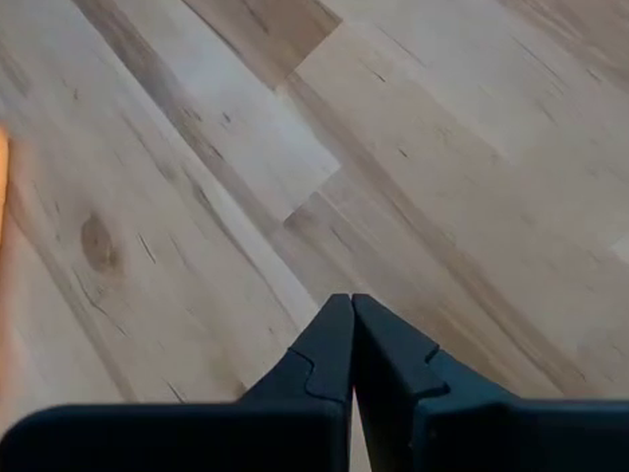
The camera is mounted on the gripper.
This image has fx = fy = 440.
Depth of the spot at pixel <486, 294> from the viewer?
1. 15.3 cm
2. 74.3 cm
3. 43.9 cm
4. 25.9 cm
1. 15.3 cm
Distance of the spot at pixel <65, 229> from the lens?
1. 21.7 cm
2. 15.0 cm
1. 21.7 cm
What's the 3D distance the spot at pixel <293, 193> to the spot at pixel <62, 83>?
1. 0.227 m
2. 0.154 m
2. 0.154 m
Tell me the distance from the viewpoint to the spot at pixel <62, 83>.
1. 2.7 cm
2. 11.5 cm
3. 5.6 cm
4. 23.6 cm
4. 23.6 cm
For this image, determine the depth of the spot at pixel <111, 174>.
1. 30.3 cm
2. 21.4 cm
2. 21.4 cm
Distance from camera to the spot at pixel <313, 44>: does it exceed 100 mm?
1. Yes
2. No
1. Yes
